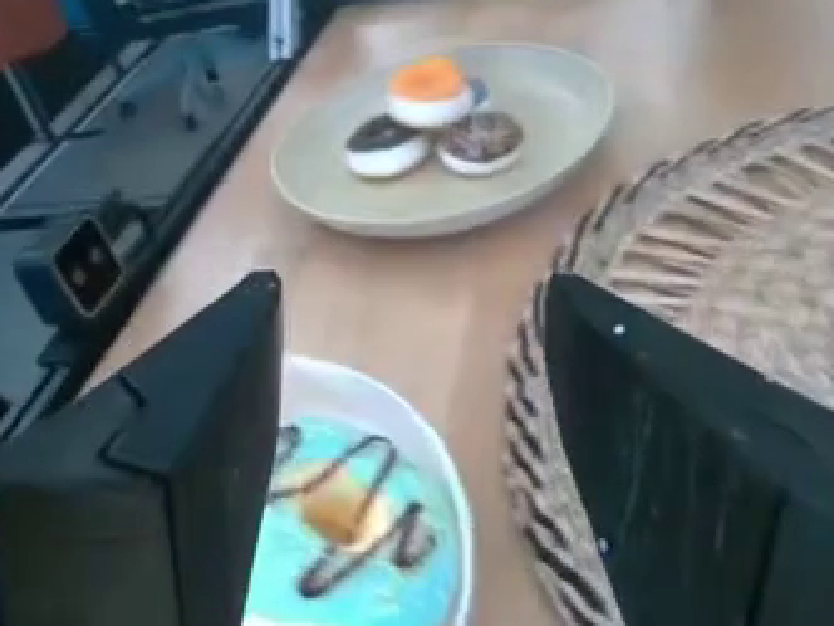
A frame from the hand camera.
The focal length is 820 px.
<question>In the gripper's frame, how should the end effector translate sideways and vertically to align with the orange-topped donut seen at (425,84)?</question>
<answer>5 cm to the right, 5 cm down</answer>
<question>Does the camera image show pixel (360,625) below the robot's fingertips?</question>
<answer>yes</answer>
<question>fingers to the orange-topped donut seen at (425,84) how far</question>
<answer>36 cm</answer>
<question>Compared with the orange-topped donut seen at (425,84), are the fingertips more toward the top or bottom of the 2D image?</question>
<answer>bottom</answer>
